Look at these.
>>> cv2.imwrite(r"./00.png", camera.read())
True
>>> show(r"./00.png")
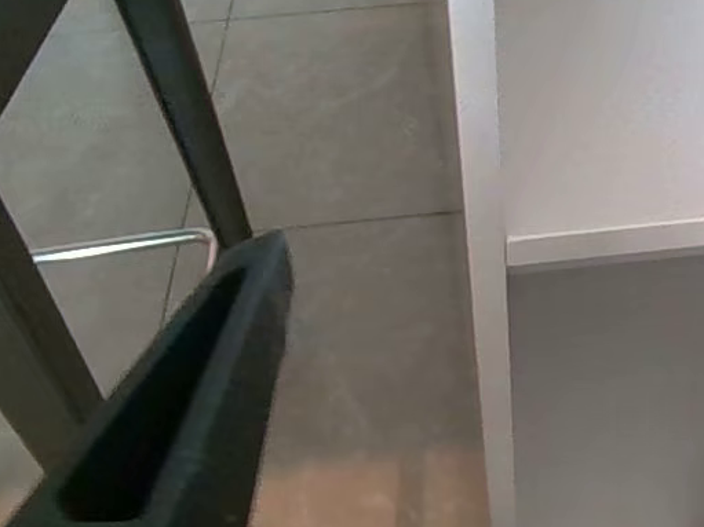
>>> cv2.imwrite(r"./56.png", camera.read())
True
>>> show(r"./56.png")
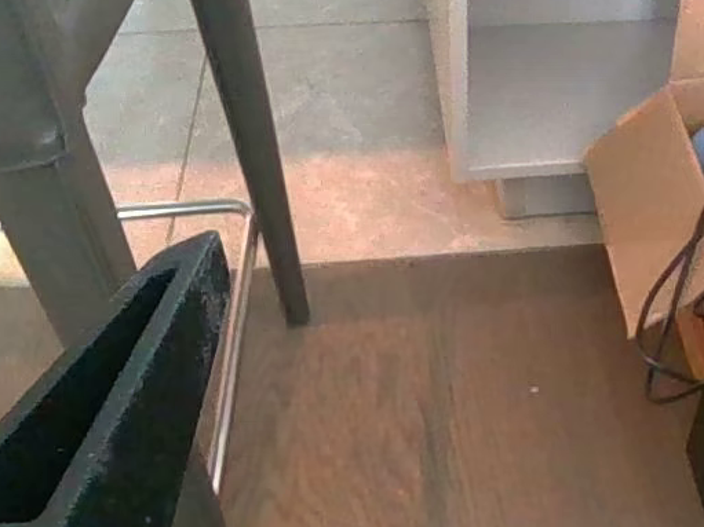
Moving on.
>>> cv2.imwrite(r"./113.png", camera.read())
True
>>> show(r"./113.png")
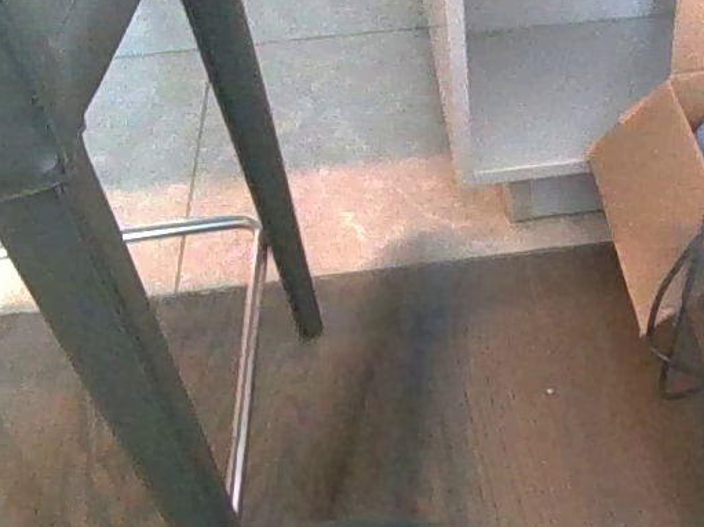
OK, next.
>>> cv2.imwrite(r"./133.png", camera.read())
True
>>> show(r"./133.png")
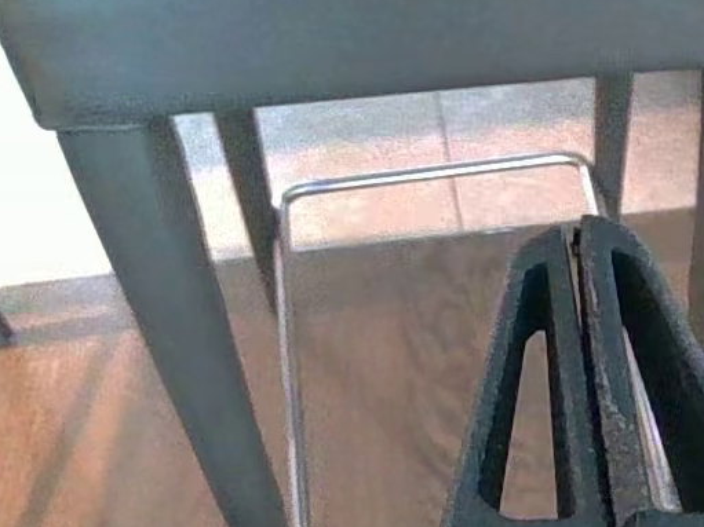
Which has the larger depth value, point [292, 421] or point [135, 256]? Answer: point [292, 421]
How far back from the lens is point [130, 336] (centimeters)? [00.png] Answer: 107.8
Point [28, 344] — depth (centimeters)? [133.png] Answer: 108.7
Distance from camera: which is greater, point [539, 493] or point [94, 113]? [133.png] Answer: point [539, 493]
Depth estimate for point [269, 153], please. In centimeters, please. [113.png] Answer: 95.1
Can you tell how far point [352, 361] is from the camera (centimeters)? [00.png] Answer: 99.4
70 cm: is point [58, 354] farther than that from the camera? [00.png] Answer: no
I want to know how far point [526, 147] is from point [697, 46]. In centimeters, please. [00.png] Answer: 14.8
